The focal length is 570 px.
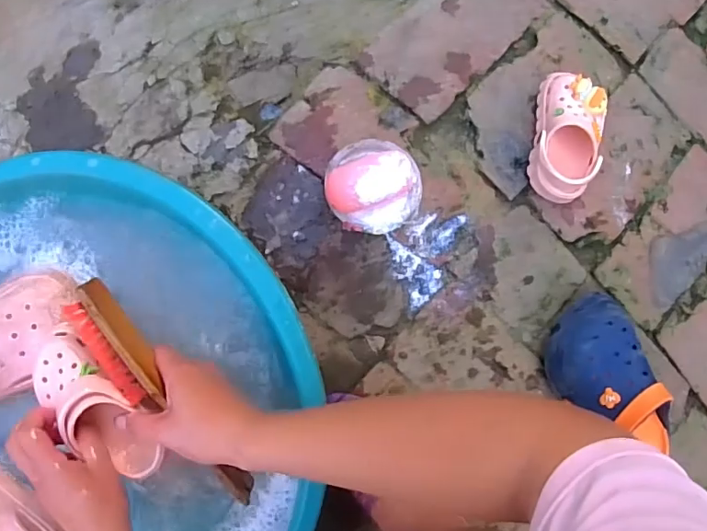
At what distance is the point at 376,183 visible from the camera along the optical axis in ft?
1.665

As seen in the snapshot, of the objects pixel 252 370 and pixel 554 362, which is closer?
pixel 252 370

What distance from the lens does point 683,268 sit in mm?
595

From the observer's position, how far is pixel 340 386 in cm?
58.3

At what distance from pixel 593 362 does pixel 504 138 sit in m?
0.255

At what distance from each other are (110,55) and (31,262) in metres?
0.262

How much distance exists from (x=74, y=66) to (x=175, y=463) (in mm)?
444

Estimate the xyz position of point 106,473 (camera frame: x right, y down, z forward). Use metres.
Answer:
(-0.189, 0.150, 0.375)

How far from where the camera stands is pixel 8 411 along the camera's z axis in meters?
0.436

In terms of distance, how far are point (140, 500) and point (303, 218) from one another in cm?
31.9

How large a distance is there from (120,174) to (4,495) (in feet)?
1.020

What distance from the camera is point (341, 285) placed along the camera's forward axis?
585 millimetres

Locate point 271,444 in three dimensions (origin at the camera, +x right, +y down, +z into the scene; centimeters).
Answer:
(-5.5, 11.6, 35.4)

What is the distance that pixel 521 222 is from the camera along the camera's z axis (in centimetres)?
59.3

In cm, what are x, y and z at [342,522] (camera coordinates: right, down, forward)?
(-1.4, 28.1, 57.4)

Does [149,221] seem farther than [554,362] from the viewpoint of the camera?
No

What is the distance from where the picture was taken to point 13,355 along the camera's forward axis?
40.8 centimetres

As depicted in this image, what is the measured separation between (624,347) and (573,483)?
0.353 metres

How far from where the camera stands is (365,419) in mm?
335

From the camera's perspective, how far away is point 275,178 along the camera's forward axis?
0.578 meters
